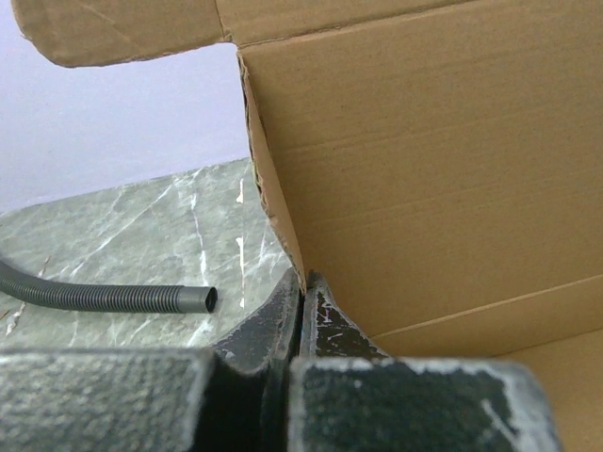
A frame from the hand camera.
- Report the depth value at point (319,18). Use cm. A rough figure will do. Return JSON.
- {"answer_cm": 12}
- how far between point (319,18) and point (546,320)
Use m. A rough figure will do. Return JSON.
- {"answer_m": 0.25}
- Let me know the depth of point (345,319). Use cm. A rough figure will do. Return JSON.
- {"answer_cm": 10}
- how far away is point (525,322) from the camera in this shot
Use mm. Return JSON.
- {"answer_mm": 264}
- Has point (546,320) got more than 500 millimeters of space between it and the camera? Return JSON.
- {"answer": false}
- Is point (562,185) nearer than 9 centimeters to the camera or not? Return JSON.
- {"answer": false}
